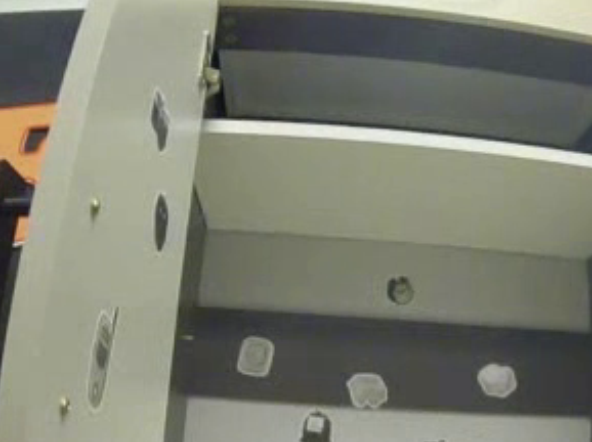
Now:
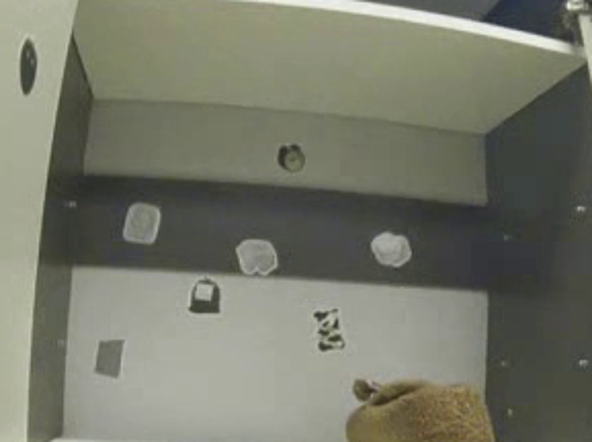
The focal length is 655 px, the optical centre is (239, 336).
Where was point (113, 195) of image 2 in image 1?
[228, 328]
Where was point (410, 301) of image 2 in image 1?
[515, 430]
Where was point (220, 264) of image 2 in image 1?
[331, 398]
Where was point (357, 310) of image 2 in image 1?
[463, 440]
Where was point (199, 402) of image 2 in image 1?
out of view
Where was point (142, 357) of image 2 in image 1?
out of view
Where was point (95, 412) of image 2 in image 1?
out of view
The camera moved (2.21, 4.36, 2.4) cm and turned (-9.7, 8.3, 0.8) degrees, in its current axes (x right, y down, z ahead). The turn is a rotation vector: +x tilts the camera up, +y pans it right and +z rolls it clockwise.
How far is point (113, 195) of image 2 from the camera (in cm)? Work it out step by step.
Same point in image 1: (228, 328)
Lens distortion: too large to triangulate
Estimated depth ≈ 81.7 cm
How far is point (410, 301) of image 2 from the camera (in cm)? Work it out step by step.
Same point in image 1: (515, 430)
Lens distortion: too large to triangulate
Estimated depth ≈ 87.2 cm
